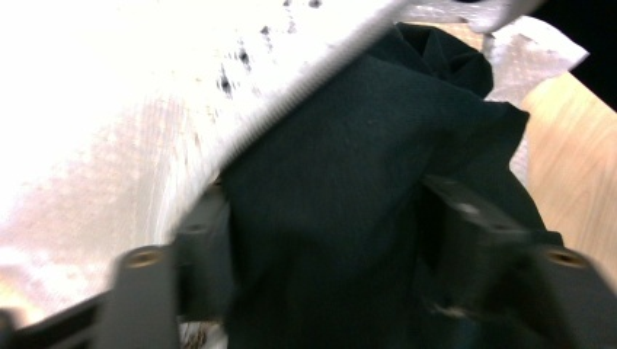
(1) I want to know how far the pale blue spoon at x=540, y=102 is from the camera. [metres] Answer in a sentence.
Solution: I can't see the pale blue spoon here.
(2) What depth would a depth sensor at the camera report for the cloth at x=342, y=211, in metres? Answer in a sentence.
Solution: The image puts the cloth at x=342, y=211 at a depth of 0.089 m.
